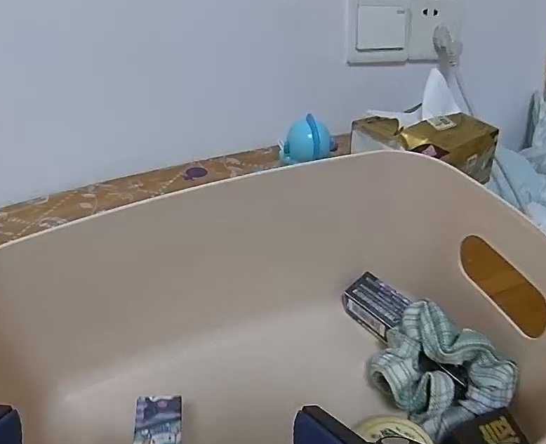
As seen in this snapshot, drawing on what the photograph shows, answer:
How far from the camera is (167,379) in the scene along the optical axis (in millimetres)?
317

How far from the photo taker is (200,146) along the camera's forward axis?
0.565 metres

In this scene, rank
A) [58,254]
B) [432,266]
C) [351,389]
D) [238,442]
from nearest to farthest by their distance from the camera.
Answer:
[58,254] < [238,442] < [351,389] < [432,266]

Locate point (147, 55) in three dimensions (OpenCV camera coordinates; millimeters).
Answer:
(-117, -166, 490)

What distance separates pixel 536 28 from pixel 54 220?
0.720 meters

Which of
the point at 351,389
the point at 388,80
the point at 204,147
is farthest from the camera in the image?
the point at 388,80

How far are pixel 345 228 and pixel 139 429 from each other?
184 mm

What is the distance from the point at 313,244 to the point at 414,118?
0.235 metres

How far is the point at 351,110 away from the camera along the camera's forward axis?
0.626 meters

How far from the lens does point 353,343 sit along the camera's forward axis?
1.148ft

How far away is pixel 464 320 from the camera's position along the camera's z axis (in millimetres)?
326

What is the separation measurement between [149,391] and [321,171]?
0.172 m

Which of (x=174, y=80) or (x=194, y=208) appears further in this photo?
(x=174, y=80)

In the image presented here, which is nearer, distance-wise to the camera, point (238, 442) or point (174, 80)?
point (238, 442)

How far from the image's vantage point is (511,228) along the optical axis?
11.13 inches

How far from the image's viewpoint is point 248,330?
1.137 feet

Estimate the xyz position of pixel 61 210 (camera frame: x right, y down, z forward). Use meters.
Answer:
(-0.208, -0.014, 0.490)

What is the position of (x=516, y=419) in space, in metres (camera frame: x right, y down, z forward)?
(0.155, 0.111, 0.280)

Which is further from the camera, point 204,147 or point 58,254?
point 204,147

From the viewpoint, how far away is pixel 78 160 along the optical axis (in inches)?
20.17

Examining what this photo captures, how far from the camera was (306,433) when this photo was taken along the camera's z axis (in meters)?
0.132

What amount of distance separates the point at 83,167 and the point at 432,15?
45.3 cm

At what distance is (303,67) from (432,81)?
14.3 cm
